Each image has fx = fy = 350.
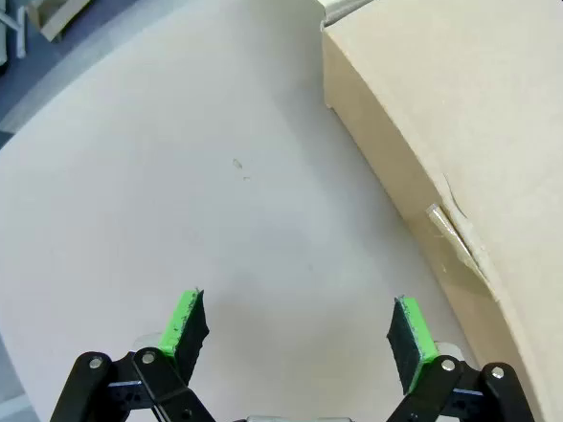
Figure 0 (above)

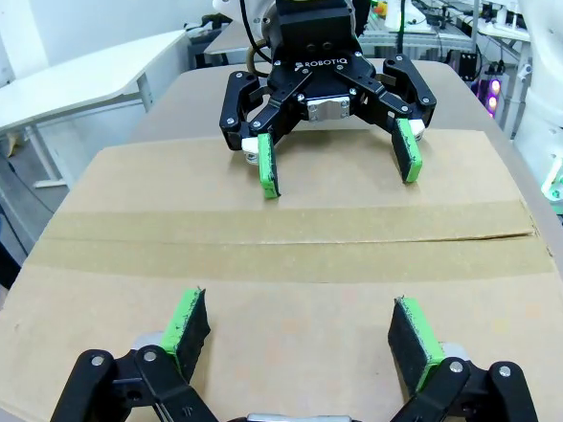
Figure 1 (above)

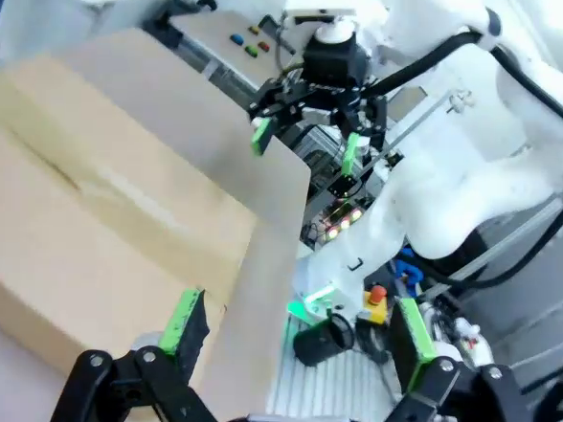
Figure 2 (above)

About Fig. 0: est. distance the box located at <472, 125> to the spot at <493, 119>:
0.5 inches
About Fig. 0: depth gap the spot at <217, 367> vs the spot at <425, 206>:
3.0 inches
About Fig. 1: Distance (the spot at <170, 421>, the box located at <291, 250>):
4.8 inches
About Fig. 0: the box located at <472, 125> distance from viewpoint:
5.1 inches
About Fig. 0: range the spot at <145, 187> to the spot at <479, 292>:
9.5 inches
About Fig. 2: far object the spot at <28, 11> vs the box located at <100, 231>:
the spot at <28, 11>
